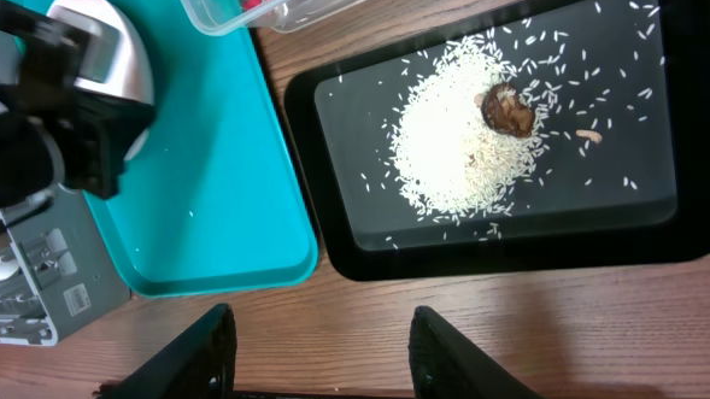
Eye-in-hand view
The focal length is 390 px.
What distance separates the black tray located at x=633, y=230 from the camera? No need to be exact. Say it as you would aloud. -> Eleven inches
sideways move needed to align with the black tray located at x=633, y=230? No need to be exact. Say it as you would aloud. -> Right: nine inches
which way to nudge the arm for the teal tray located at x=205, y=224, left or right -> Left
